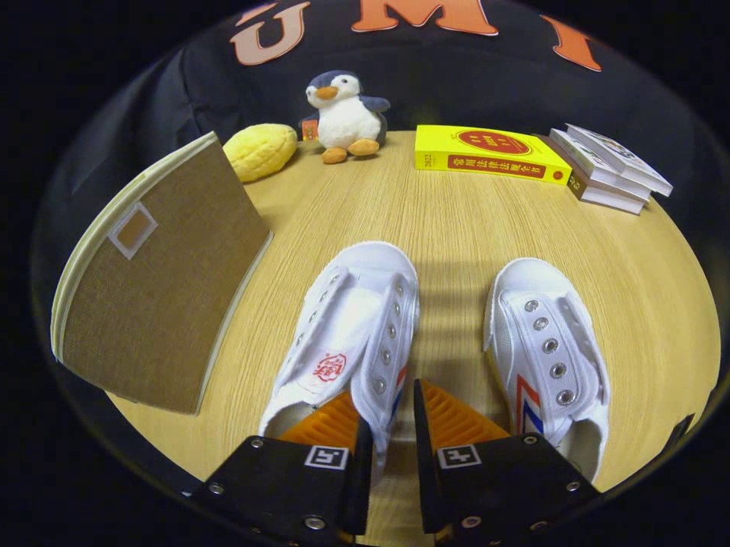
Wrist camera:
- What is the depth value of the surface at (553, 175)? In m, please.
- Its depth is about 0.293 m.
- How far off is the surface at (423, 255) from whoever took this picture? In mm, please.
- Looks like 247 mm.
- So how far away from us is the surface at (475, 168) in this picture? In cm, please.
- Around 33.3 cm.
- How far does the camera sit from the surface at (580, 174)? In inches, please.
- Depth: 10.1 in.
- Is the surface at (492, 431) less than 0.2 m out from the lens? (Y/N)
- Y
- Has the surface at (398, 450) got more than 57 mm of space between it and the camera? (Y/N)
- Y
